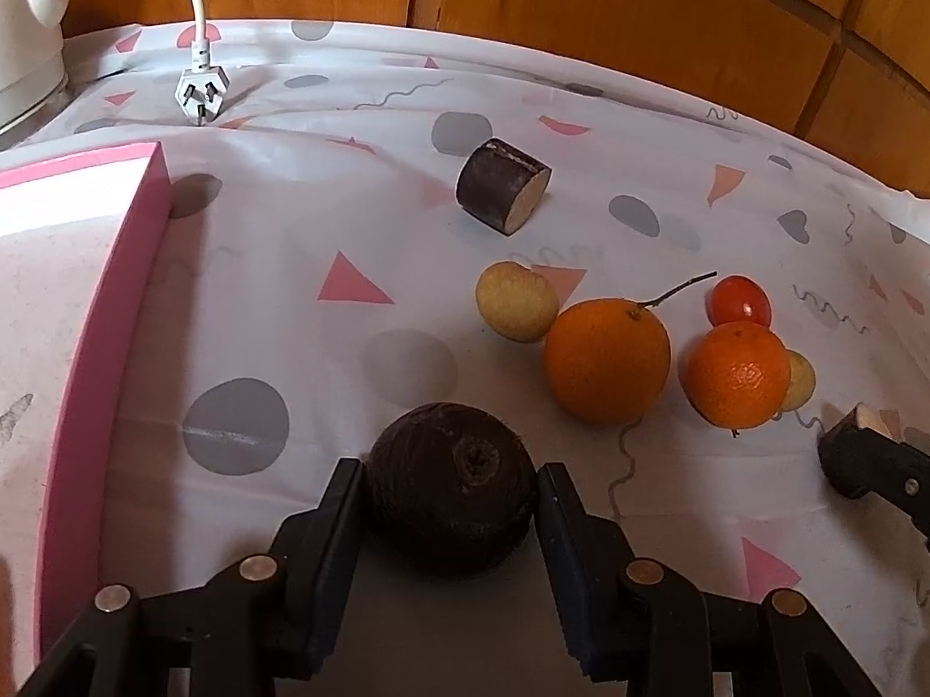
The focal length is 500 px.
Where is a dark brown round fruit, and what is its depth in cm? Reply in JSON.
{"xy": [454, 525], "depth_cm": 10.0}
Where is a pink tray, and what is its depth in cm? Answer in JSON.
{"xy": [106, 338], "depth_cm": 11.3}
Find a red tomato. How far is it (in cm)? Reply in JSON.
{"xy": [739, 302], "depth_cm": 18.3}
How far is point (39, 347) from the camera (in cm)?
12.4
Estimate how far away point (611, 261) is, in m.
0.21
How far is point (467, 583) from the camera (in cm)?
10.9
